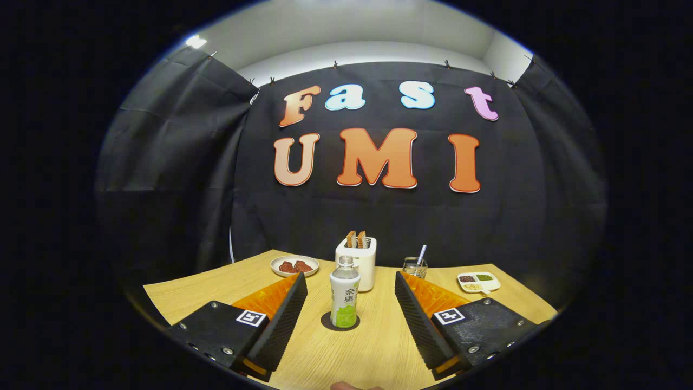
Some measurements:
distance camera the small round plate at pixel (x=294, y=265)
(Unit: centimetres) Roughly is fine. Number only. 60
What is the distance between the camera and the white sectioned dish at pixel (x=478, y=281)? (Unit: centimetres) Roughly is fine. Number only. 40
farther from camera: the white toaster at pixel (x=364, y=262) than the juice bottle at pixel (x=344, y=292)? Yep.
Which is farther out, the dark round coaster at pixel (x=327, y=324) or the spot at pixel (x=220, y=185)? spot at pixel (x=220, y=185)
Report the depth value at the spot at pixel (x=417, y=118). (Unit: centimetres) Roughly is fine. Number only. 70
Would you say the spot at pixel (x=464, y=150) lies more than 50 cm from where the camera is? Yep.
